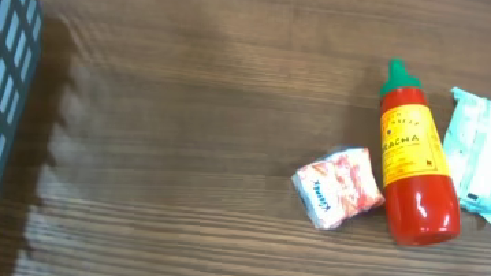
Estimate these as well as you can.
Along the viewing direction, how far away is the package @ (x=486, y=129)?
The depth is 430mm.
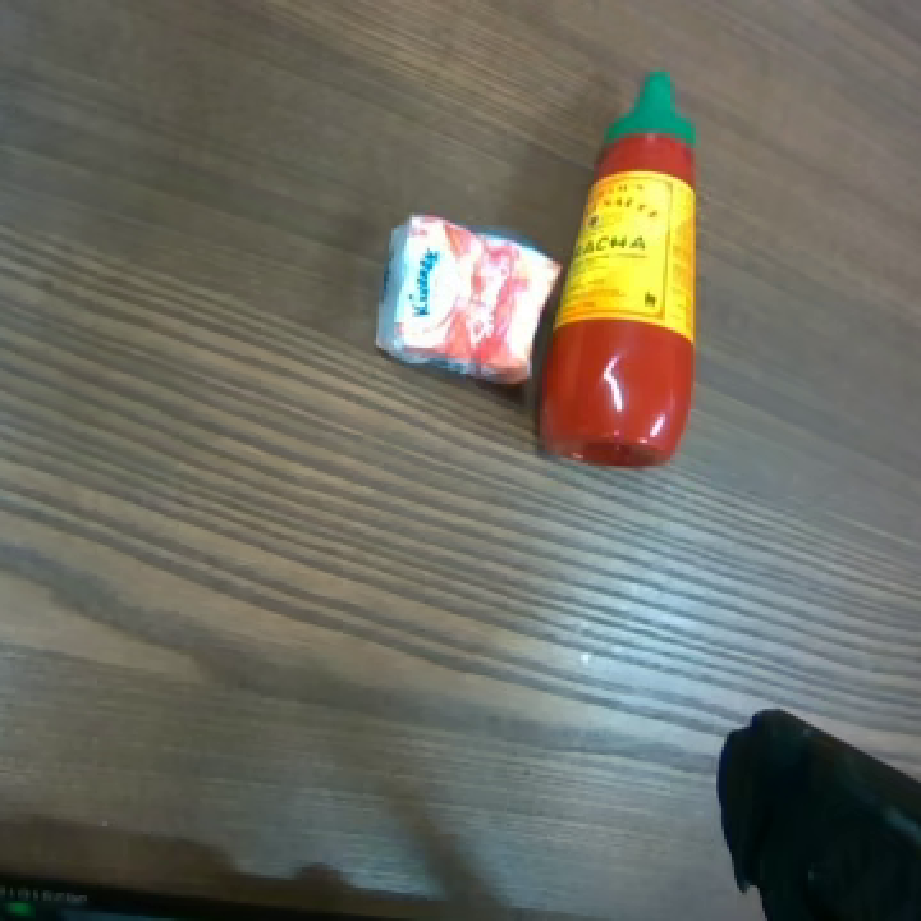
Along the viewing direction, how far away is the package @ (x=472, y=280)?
The depth is 335mm.
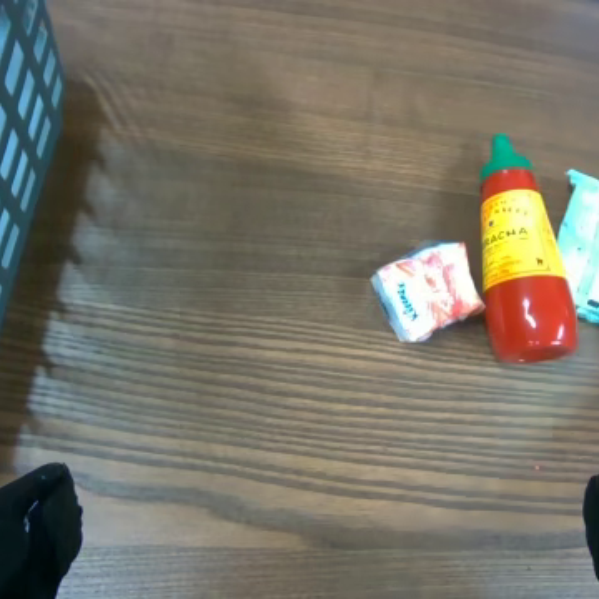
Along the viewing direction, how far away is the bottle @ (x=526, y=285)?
The depth is 364mm.
